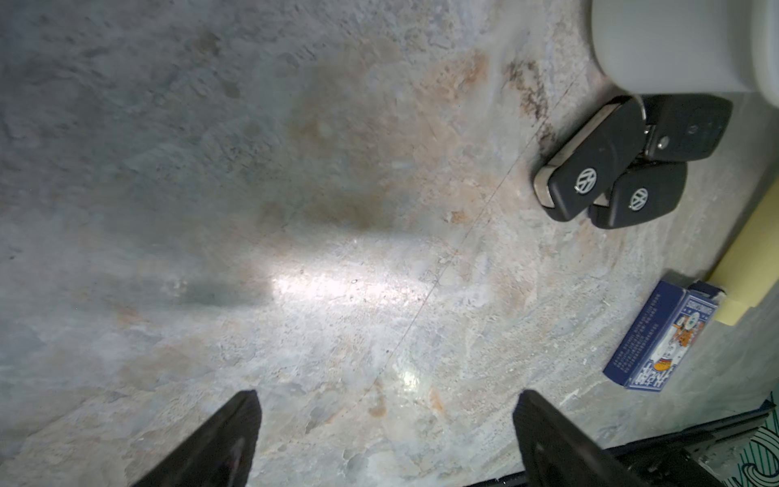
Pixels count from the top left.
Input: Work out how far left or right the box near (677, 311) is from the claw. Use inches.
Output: Right 9.0 in.
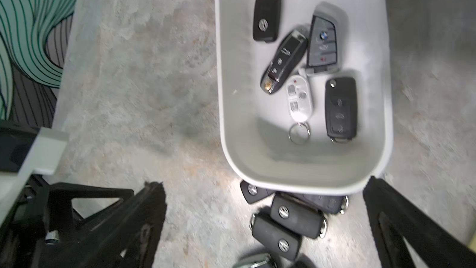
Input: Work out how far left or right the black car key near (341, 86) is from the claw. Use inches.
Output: Right 3.3 in.
